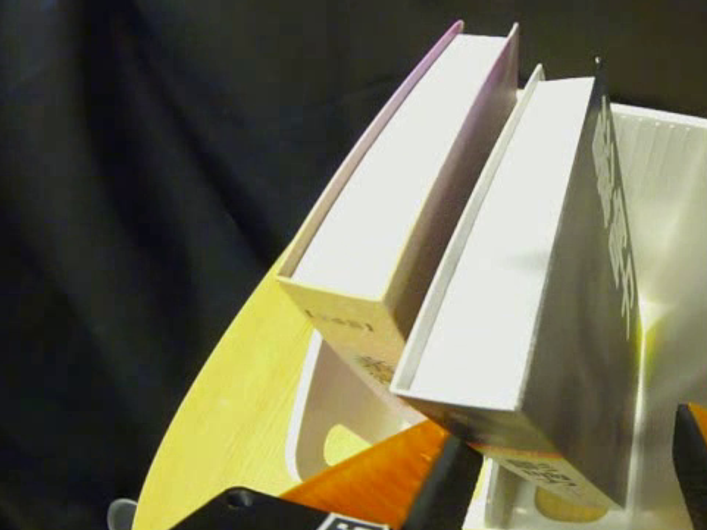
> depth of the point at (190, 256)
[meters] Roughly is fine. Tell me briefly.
About 0.65 metres from the camera.
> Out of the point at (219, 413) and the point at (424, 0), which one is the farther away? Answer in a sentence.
That's the point at (424, 0).
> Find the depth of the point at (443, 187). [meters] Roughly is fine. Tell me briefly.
About 0.13 metres from the camera.
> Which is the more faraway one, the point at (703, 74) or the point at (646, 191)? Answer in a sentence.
The point at (703, 74) is further.
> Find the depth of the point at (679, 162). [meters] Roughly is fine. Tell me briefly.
0.20 metres or so.
